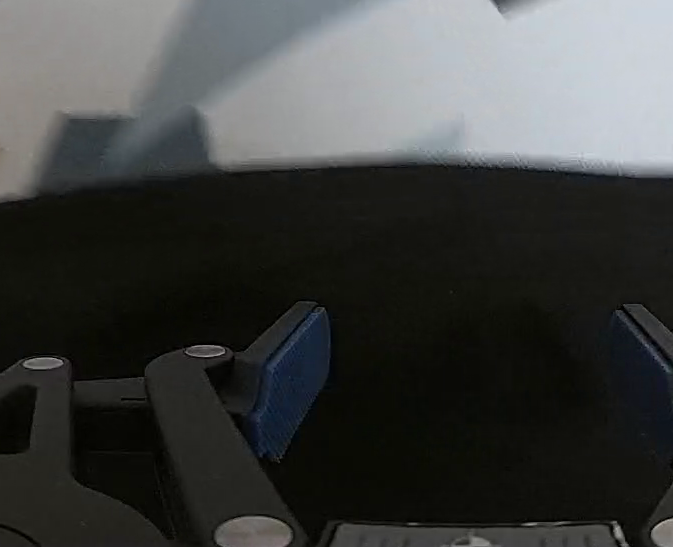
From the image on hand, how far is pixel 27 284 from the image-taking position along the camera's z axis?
20.1 cm

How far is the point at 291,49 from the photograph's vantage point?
0.868ft

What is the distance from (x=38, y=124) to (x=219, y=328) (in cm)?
12.0

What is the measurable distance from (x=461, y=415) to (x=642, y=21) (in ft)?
0.610

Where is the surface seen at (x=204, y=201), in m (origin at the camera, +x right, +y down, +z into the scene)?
(-0.039, -0.020, 0.217)

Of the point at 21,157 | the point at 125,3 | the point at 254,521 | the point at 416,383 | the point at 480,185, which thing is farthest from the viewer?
the point at 125,3

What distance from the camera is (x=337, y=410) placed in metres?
0.183

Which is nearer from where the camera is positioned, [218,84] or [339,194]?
[339,194]

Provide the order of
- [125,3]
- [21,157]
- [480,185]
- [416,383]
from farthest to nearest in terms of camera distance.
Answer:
[125,3] > [21,157] > [480,185] > [416,383]

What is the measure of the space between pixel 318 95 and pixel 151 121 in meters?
0.060

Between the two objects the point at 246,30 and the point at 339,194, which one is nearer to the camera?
the point at 339,194

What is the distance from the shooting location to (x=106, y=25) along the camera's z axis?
0.280 m

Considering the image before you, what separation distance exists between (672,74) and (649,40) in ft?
0.065

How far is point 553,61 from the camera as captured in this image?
10.10 inches

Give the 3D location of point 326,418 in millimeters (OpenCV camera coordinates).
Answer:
(-3, 36, 182)

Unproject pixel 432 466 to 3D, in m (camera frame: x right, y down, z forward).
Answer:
(0.022, 0.047, 0.176)

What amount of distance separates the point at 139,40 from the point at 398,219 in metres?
0.137

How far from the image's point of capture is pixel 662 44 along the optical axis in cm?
26.1

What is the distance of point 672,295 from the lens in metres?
0.195

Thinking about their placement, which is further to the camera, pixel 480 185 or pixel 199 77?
pixel 199 77

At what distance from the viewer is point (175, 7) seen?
0.928ft

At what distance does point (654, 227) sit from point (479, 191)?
5.4cm

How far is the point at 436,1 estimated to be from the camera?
0.275 metres
